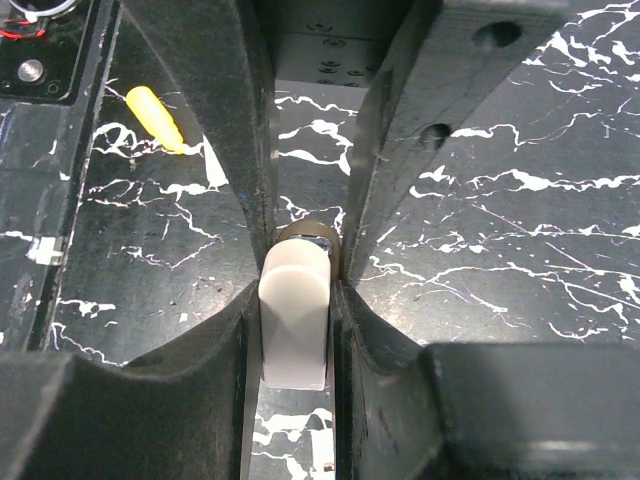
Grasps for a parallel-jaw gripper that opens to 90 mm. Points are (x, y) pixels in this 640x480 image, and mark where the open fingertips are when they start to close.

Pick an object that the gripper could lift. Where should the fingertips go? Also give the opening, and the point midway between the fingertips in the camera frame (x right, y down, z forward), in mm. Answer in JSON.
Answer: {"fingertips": [[139, 142], [183, 109]], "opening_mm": 43, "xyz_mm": [-125, -93, 308]}

